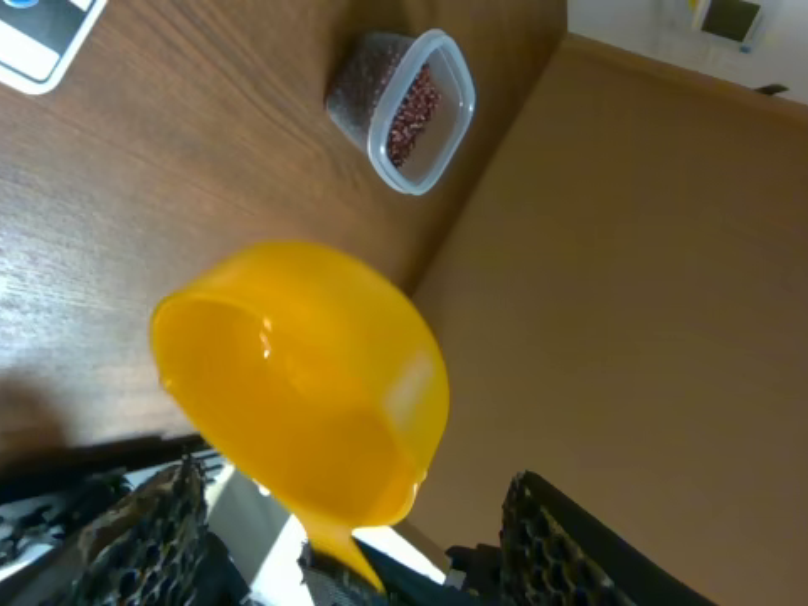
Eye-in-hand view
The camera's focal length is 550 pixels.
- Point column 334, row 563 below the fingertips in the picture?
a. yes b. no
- a
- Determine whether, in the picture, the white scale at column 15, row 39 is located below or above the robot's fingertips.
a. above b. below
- a
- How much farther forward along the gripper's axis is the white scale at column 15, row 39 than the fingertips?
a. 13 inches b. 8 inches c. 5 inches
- b
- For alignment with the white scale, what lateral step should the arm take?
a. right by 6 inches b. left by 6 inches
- b
